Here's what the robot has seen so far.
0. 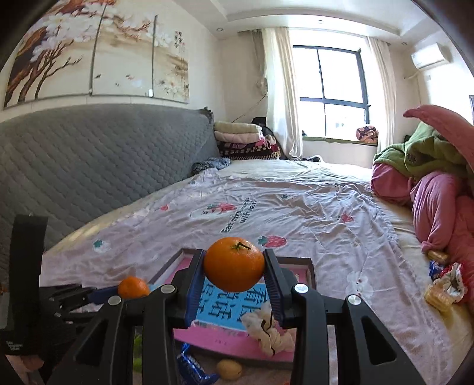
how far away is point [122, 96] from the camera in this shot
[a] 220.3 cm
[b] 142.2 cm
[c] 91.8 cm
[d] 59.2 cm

[c]

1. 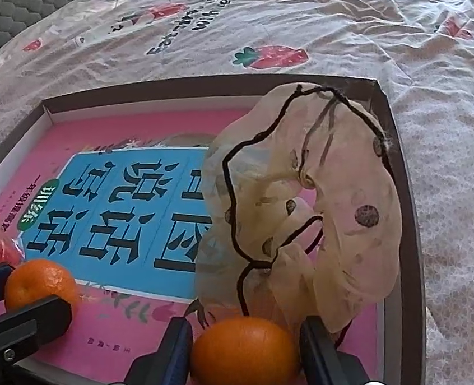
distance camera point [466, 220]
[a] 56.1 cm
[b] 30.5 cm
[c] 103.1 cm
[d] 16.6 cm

[d]

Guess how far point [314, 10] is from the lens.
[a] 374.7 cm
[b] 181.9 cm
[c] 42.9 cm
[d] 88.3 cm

[c]

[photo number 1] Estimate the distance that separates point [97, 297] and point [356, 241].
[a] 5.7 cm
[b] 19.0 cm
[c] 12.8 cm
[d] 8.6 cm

[c]

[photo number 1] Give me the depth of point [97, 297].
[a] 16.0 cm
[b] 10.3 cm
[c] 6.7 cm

[a]

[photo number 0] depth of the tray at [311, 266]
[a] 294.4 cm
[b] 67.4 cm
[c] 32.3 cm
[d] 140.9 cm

[c]

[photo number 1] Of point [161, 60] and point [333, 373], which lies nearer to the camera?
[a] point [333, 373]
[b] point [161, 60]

[a]

